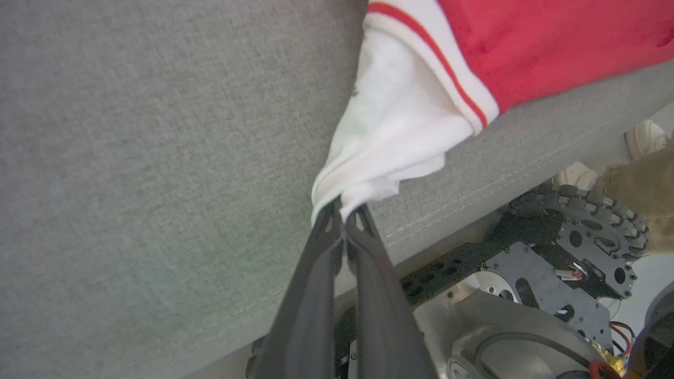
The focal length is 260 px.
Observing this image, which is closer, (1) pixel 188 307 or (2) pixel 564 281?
(1) pixel 188 307

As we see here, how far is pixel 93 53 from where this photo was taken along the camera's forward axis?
9.9 cm

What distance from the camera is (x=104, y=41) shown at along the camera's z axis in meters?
0.100

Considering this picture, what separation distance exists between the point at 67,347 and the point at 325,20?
18.7 centimetres

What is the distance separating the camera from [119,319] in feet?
0.351

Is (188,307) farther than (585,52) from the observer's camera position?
No

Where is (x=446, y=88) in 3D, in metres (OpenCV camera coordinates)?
(0.051, -0.044, 0.119)

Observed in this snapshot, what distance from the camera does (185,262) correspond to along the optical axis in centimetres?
11.1

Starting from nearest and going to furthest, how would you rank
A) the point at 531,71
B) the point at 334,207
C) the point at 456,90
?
the point at 334,207 < the point at 456,90 < the point at 531,71

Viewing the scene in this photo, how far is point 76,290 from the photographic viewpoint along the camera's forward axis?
10.1cm

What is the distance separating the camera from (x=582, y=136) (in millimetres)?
175

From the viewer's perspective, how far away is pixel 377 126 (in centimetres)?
11.4

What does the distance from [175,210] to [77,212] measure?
1.47 inches

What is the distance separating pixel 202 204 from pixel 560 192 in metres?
0.523

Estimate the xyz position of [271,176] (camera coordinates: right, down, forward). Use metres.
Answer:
(-0.029, -0.002, 0.116)

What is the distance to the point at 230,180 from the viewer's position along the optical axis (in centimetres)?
11.2

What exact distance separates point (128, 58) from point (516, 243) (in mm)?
476

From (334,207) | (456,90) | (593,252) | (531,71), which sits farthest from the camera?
(593,252)

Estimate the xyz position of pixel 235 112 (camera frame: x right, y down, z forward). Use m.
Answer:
(-0.044, -0.030, 0.111)

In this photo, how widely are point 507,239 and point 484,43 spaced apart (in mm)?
368

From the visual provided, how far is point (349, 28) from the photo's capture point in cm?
12.2

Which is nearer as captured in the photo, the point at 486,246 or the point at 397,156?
the point at 397,156

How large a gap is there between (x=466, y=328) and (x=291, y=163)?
1.015 feet
